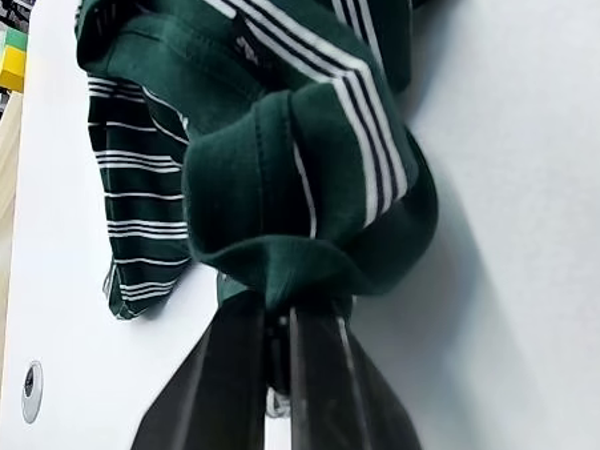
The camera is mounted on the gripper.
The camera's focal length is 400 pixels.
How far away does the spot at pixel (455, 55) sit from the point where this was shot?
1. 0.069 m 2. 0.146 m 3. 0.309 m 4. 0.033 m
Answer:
2.
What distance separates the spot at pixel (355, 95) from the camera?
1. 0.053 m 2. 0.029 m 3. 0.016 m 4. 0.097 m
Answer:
4.
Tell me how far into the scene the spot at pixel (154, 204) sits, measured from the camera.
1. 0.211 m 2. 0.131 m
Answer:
1.
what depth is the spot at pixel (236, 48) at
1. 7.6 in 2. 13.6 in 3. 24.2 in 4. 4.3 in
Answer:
4.
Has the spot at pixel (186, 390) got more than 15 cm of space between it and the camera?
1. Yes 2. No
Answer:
2.
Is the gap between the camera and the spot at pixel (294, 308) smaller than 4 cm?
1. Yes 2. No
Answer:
2.
